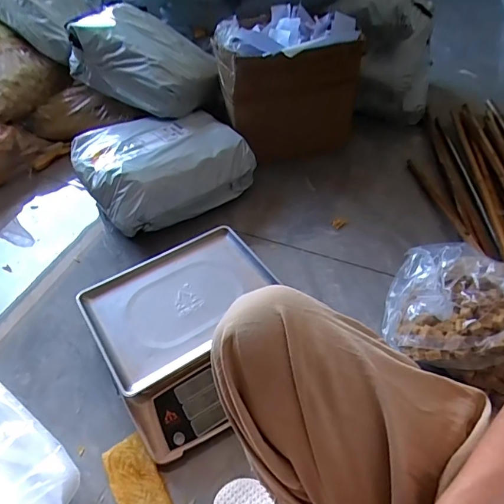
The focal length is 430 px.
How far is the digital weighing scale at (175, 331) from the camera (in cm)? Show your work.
Edges: (148, 260), (228, 428)
True size ≈ 34.8 cm
Size in the image = sqrt((228 - 148)^2 + (428 - 260)^2) = 186 px
Depth = focal length * true size / size in the image = 430 * 34.8 / 186 = 80.5 cm
